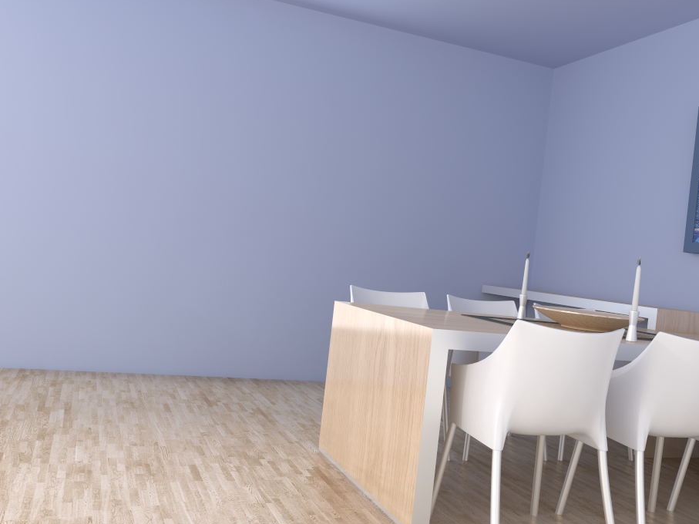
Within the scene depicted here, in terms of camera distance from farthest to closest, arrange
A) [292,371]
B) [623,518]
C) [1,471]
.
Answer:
1. [292,371]
2. [623,518]
3. [1,471]

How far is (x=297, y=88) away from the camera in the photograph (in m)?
4.93

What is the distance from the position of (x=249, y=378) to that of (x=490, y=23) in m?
3.05

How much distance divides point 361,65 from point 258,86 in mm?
818

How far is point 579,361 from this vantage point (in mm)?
2216

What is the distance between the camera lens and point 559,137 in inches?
219

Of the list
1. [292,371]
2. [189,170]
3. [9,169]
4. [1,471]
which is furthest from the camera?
[292,371]

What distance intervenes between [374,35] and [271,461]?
11.1 ft

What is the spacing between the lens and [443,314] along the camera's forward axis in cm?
315

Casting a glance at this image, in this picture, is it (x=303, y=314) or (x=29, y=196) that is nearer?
(x=29, y=196)

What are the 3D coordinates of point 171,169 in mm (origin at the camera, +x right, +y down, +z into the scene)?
(-1212, -627, 4640)

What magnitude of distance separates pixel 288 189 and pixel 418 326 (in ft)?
8.81

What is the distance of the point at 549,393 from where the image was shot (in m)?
2.22

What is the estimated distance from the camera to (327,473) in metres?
2.94

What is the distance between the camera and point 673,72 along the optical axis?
4.51 meters

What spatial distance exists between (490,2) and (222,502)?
3.53 meters

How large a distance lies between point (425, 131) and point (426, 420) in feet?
11.0

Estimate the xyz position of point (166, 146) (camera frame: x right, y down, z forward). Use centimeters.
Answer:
(-124, -78, 462)

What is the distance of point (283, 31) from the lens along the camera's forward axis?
488 cm

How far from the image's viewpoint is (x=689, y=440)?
9.64ft

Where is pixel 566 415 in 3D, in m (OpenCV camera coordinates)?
(0.72, 0.51, 2.27)

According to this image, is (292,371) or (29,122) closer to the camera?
(29,122)

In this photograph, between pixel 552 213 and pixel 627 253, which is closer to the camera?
pixel 627 253
